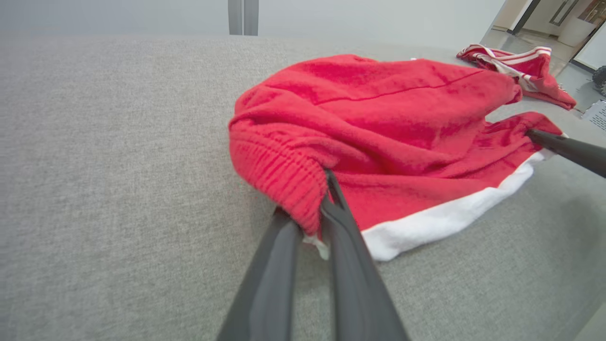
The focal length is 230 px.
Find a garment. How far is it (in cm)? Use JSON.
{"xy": [354, 115], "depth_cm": 14.5}
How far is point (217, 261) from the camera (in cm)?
12.4
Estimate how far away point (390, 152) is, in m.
0.140
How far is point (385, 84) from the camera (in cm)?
16.6
